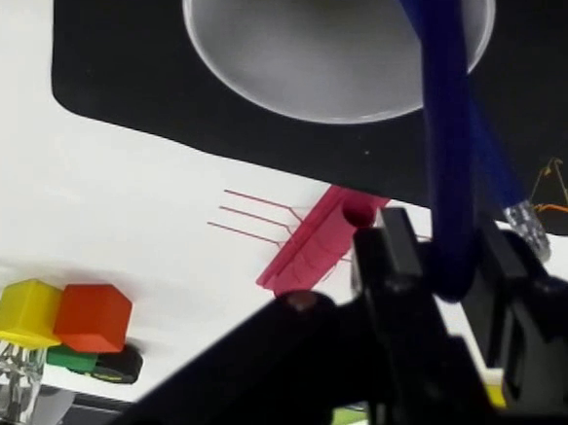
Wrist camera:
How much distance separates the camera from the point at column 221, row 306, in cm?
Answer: about 69.7 cm
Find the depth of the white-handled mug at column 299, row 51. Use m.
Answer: about 0.240 m
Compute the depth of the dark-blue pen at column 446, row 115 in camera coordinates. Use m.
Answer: about 0.157 m
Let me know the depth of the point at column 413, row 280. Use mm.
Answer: about 128 mm
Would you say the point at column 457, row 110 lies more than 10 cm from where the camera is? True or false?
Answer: true
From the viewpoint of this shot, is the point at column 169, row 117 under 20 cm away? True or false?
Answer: false
